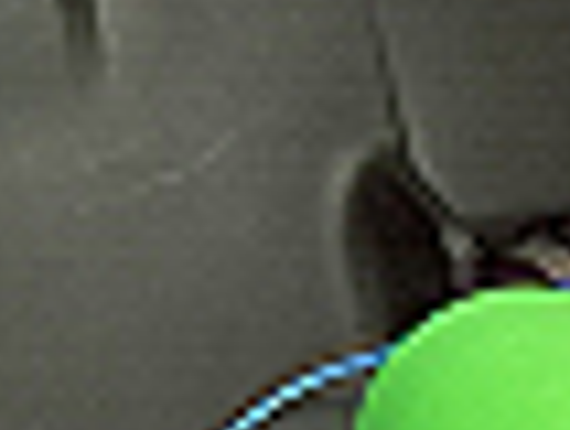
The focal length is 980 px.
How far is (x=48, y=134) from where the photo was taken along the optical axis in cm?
41.0

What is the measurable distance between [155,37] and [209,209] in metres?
0.08

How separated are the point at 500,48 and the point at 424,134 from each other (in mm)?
63

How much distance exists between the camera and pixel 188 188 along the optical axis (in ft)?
1.37

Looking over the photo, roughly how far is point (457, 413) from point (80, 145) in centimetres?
28.7

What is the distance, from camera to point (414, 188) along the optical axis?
42.2cm

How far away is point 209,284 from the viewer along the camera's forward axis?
41.0cm

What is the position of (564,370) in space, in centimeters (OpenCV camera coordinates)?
(4.3, 2.4, 15.2)

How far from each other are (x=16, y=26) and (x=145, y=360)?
5.99 inches

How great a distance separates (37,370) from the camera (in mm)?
390

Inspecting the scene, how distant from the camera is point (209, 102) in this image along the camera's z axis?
0.43 m

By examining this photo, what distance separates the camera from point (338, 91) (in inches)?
17.37

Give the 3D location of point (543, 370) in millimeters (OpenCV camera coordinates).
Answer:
(40, 25, 155)

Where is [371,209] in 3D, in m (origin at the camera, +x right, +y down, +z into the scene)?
(0.037, -0.002, 0.431)

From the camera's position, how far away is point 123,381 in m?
0.40

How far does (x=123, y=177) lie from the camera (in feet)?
1.35
